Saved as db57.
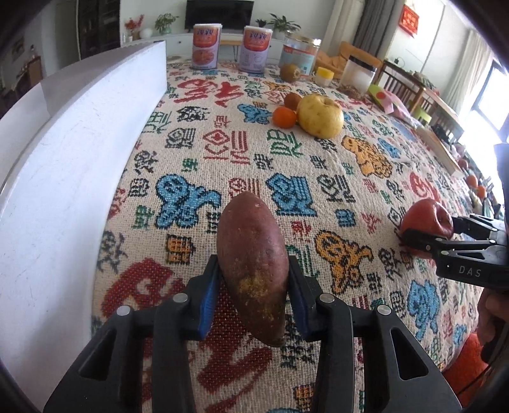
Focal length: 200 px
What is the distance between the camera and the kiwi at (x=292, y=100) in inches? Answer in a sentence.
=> Seen from the camera, the kiwi at (x=292, y=100) lies at a depth of 10.8 inches.
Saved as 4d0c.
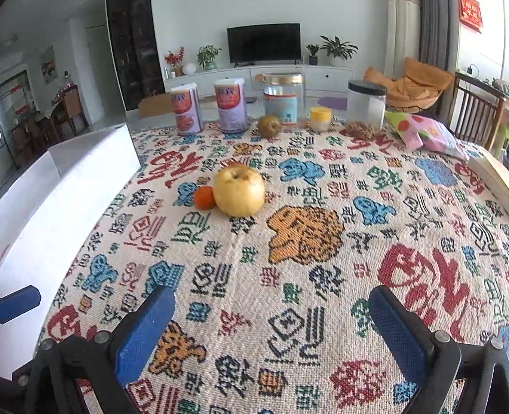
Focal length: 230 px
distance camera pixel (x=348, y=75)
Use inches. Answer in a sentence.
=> In this image, the depth of pixel (x=348, y=75) is roughly 87.6 inches.
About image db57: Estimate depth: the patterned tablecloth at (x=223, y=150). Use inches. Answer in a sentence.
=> The range from the camera to the patterned tablecloth at (x=223, y=150) is 8.1 inches.
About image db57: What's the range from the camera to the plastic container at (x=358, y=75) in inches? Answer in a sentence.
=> The photo places the plastic container at (x=358, y=75) at a depth of 14.7 inches.
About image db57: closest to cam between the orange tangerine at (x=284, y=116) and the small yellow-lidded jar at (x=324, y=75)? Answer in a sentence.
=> Of the orange tangerine at (x=284, y=116) and the small yellow-lidded jar at (x=324, y=75), nearest the camera position is the orange tangerine.
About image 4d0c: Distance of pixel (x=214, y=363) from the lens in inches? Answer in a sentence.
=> The camera sees pixel (x=214, y=363) at a depth of 6.2 inches.
